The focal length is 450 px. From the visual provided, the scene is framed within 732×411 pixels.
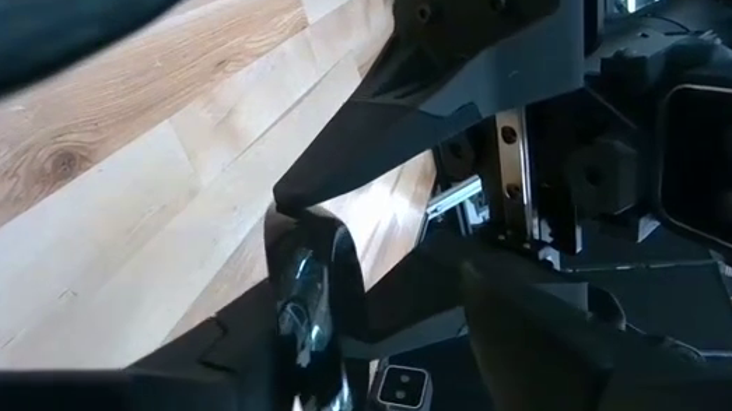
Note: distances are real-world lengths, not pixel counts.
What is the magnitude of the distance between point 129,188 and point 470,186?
1.933 ft

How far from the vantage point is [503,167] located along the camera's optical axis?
0.154 meters

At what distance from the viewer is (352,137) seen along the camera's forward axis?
108 millimetres

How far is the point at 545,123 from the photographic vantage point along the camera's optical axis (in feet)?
0.471

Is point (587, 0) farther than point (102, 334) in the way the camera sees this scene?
No

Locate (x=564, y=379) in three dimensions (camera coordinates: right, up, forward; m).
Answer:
(0.029, -0.025, 0.067)

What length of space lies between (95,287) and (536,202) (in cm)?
18.0

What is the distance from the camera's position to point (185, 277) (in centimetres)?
23.6

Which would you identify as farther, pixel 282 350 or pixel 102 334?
pixel 102 334

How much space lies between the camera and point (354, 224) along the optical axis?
44.7 centimetres

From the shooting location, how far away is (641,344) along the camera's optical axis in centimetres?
6.6

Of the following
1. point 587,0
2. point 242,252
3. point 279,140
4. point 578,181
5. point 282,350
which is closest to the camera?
point 282,350

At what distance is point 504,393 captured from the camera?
0.086 meters

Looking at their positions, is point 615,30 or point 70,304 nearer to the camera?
point 615,30

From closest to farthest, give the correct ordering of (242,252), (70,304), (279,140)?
(70,304)
(242,252)
(279,140)

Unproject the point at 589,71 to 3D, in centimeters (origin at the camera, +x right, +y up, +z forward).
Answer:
(6.4, 3.8, 13.1)

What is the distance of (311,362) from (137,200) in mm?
169

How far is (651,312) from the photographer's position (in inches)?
92.45

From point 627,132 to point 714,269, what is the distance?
9.686 ft

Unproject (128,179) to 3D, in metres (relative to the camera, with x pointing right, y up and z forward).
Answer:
(-0.112, 0.012, 0.208)

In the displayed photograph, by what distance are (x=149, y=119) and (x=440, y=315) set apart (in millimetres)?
177

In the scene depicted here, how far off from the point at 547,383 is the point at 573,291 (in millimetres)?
76

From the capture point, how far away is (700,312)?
2278 millimetres
